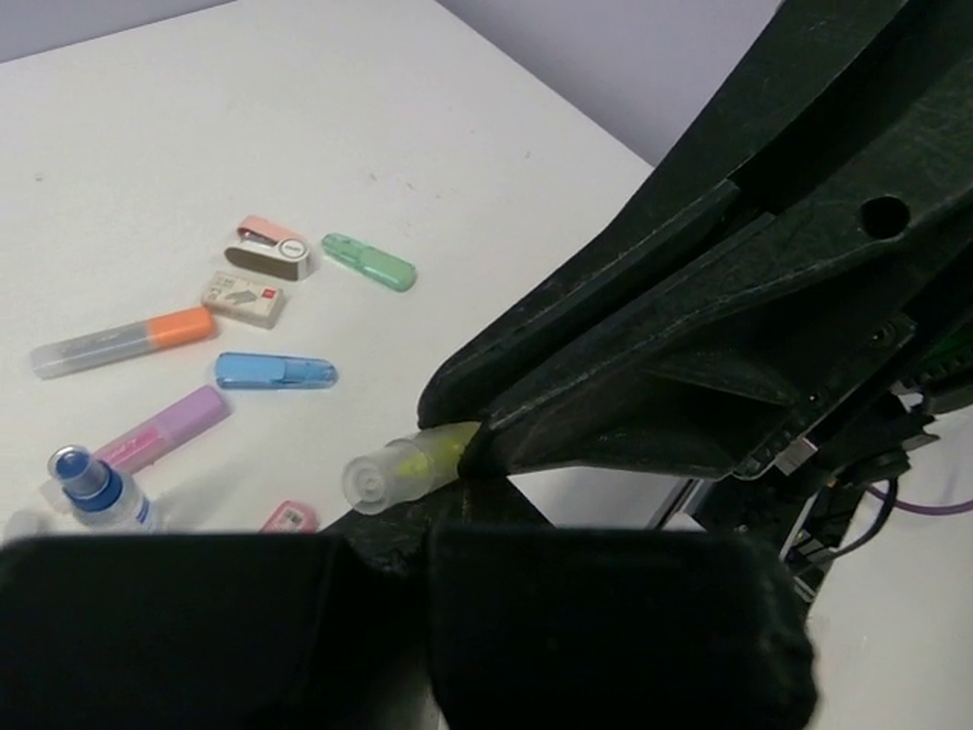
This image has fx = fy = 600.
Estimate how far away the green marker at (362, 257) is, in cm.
52.4
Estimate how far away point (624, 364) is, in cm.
10.1
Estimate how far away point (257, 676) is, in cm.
3.1
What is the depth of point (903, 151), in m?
0.101
